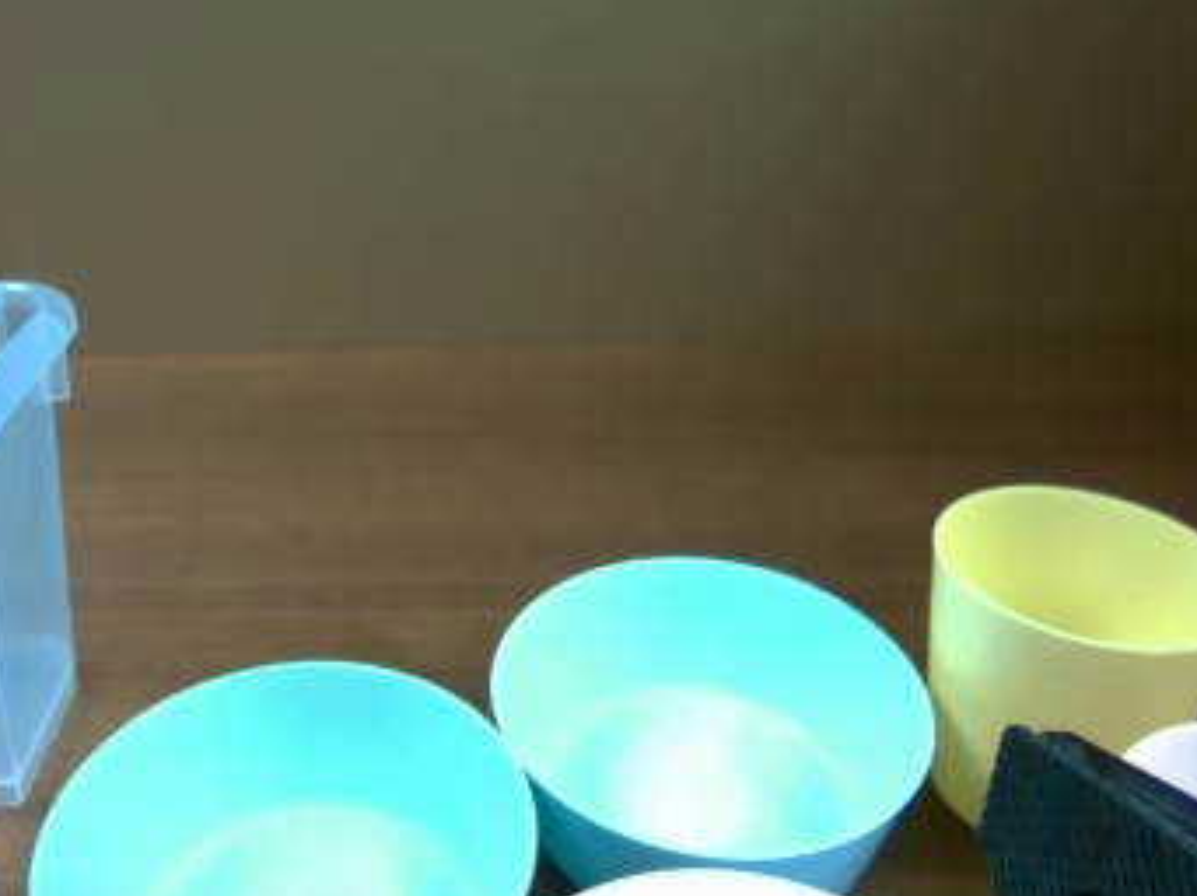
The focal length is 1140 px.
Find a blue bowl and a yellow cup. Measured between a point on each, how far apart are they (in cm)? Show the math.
Blue bowl: at (285, 852), depth: about 31.7 cm
Yellow cup: at (1093, 600), depth: about 33.8 cm
Offset in the image plane: about 24.7 cm
Depth offset = 33.8 - 31.7 = 2.1 cm
Total distance = sqrt(offset in the image plane^2 + depth offset^2) = sqrt(24.7^2 + 2.1^2) = 24.8 cm
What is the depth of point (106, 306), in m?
0.622
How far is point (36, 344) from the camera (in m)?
0.315
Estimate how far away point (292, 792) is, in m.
0.325
